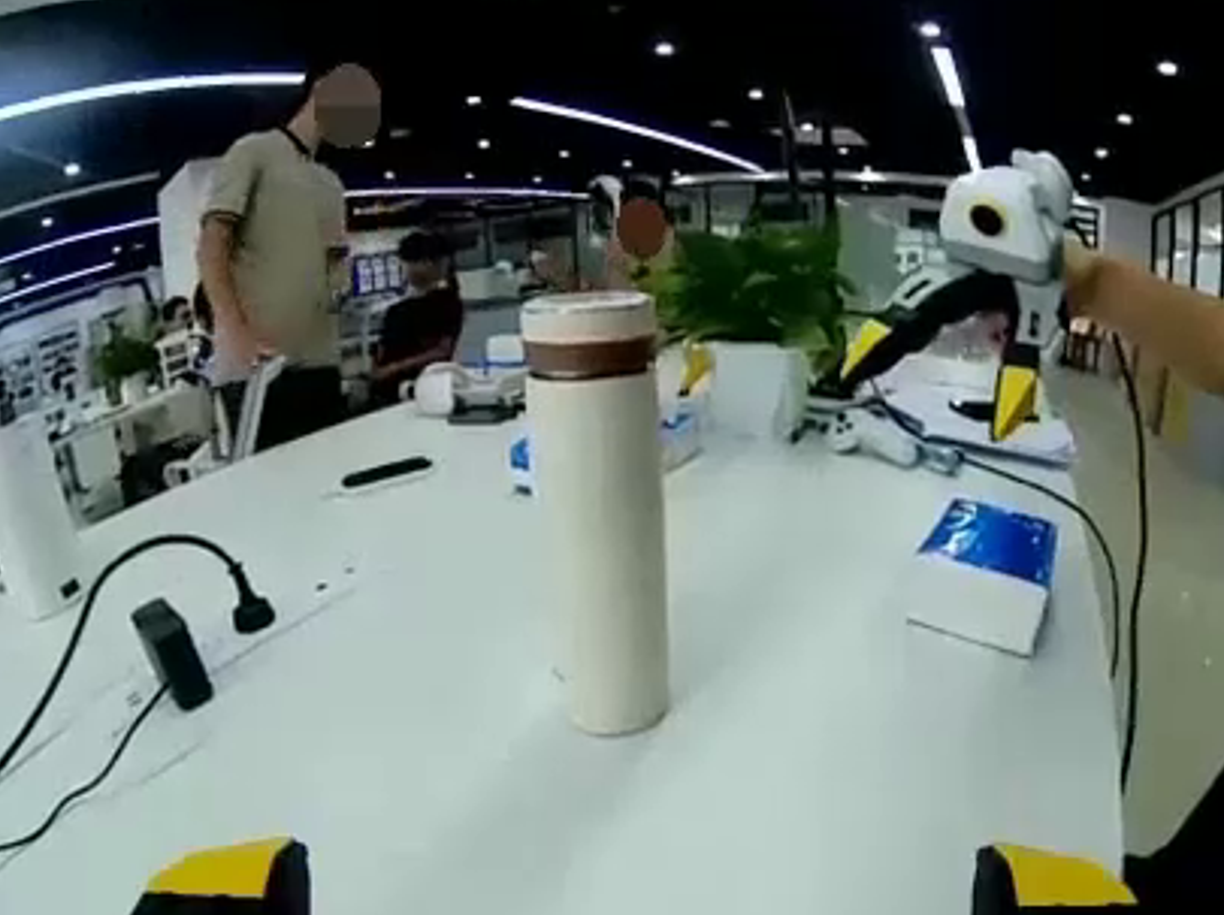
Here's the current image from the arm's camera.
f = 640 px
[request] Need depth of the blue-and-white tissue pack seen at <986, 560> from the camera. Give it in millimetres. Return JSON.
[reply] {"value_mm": 400}
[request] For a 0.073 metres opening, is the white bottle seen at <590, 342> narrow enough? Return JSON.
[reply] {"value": true}
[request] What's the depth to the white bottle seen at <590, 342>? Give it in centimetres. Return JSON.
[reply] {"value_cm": 25.0}
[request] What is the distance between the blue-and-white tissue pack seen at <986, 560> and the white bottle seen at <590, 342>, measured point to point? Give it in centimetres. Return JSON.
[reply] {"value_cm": 30.5}
